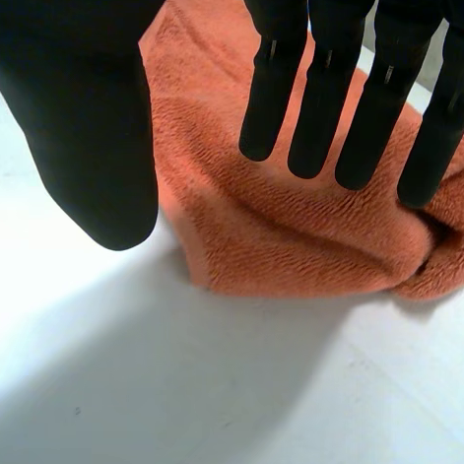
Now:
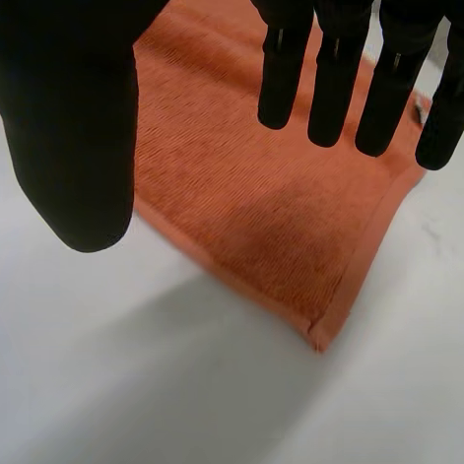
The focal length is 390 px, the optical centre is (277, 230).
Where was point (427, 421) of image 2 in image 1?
out of view
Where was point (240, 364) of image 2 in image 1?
out of view
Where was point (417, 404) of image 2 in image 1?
out of view
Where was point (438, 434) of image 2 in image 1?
out of view
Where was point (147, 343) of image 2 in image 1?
out of view
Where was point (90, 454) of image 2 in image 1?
out of view
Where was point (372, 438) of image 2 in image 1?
out of view
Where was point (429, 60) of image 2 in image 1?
hidden
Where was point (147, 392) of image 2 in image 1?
out of view
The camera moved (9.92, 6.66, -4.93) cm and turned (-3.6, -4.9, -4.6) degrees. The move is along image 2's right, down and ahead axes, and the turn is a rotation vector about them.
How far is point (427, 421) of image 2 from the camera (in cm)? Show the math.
Same point in image 1: out of view, so can't triangulate
Estimated depth ~ 20.1 cm
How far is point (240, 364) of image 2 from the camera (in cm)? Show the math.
Same point in image 1: out of view, so can't triangulate
Estimated depth ~ 18.2 cm
